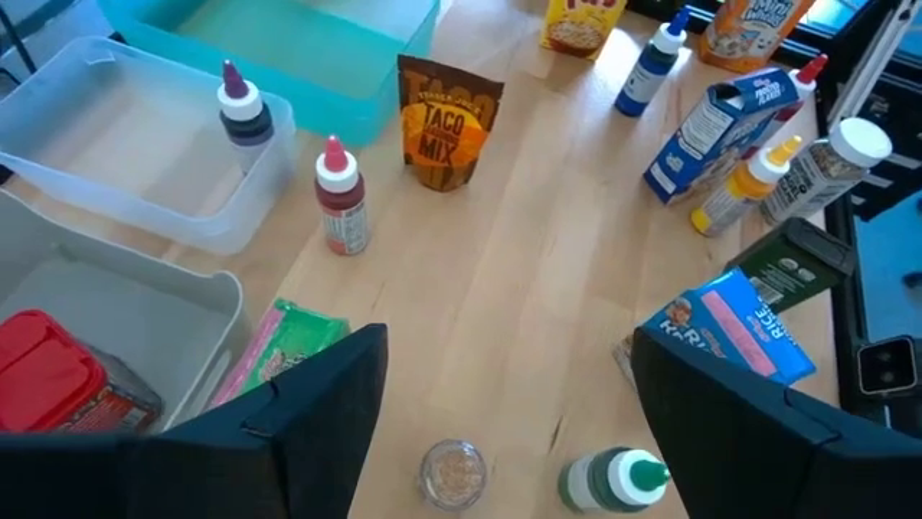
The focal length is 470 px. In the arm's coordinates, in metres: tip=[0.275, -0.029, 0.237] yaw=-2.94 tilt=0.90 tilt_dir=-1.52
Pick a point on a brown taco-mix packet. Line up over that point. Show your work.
Brown taco-mix packet: pixel (448, 121)
Going straight down, the gripper lands at: (422, 463)
Gap right in the image ~ 0.005 m
Gap up in the image ~ 0.247 m
Image right, in the arm's axes = (cos(yaw), sin(yaw)) = (cos(-2.94), sin(-2.94)) = (-0.980, -0.200)
Image up, in the arm's axes = (-sin(yaw), cos(yaw)) = (0.200, -0.980)
Move = gap right * image right + gap up * image up = 0.005 * (-0.980, -0.200) + 0.247 * (0.200, -0.980) = (0.044, -0.243) m
New position = tip + move = (0.275, -0.029) + (0.044, -0.243) = (0.319, -0.272) m
Distance to move = sqrt(0.044**2 + (-0.243)**2) = 0.247 m
Lined up before the move (within 0.02 m)? 0.247 >= 0.02, so no
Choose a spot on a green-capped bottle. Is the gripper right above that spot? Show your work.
Green-capped bottle: pixel (612, 483)
Going straight down, the gripper lands at: (422, 463)
Gap right in the image ~ 0.101 m
Gap up in the image ~ -0.014 m
Image right, in the arm's axes = (cos(yaw), sin(yaw)) = (cos(-2.94), sin(-2.94)) = (-0.980, -0.200)
Image up, in the arm's axes = (-sin(yaw), cos(yaw)) = (0.200, -0.980)
Move = gap right * image right + gap up * image up = 0.101 * (-0.980, -0.200) + (-0.014) * (0.200, -0.980) = (-0.102, -0.006) m
New position = tip + move = (0.275, -0.029) + (-0.102, -0.006) = (0.173, -0.035) m
Distance to move = sqrt((-0.102)**2 + (-0.006)**2) = 0.102 m
Lined up (within 0.02 m)? 0.102 >= 0.02, so no
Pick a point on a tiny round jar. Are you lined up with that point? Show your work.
Tiny round jar: pixel (454, 469)
Going straight down, the gripper lands at: (422, 463)
Gap right in the image ~ 0.019 m
Gap up in the image ~ -0.004 m
Image right, in the arm's axes = (cos(yaw), sin(yaw)) = (cos(-2.94), sin(-2.94)) = (-0.980, -0.200)
Image up, in the arm's axes = (-sin(yaw), cos(yaw)) = (0.200, -0.980)
Move = gap right * image right + gap up * image up = 0.019 * (-0.980, -0.200) + (-0.004) * (0.200, -0.980) = (-0.019, 0.000) m
New position = tip + move = (0.275, -0.029) + (-0.019, 0.000) = (0.256, -0.029) m
Distance to move = sqrt((-0.019)**2 + 0.000**2) = 0.019 m
Lined up (within 0.02 m)? 0.019 < 0.02, so yes
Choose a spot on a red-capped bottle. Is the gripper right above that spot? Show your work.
Red-capped bottle: pixel (339, 203)
Going straight down, the gripper lands at: (422, 463)
Gap right in the image ~ -0.069 m
Gap up in the image ~ 0.163 m
Image right, in the arm's axes = (cos(yaw), sin(yaw)) = (cos(-2.94), sin(-2.94)) = (-0.980, -0.200)
Image up, in the arm's axes = (-sin(yaw), cos(yaw)) = (0.200, -0.980)
Move = gap right * image right + gap up * image up = -0.069 * (-0.980, -0.200) + 0.163 * (0.200, -0.980) = (0.100, -0.146) m
New position = tip + move = (0.275, -0.029) + (0.100, -0.146) = (0.375, -0.175) m
Distance to move = sqrt(0.100**2 + (-0.146)**2) = 0.177 m
Lined up (within 0.02 m)? 0.177 >= 0.02, so no
